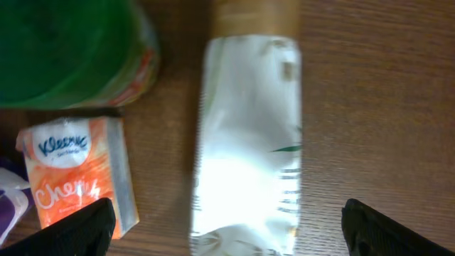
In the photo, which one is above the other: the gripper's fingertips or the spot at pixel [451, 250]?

the gripper's fingertips

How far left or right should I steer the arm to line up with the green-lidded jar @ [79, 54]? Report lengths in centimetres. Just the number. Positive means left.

5.1

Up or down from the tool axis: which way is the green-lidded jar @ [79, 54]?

up

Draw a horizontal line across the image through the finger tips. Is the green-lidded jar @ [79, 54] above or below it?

above

